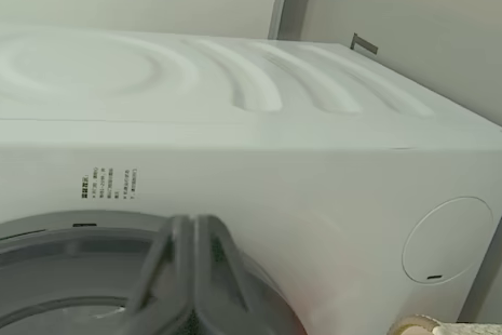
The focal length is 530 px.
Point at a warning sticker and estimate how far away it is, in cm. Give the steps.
Location: (110, 182)
Opposite edges: (81, 183), (137, 183)
Apparent size = 137 - 81 = 56 px
True size ~ 4.6 cm
Depth = focal length * true size / apparent size = 530 * 4.6 / 56 = 43.5 cm
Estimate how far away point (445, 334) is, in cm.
48.1
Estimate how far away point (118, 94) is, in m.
0.521
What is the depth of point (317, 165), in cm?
45.7
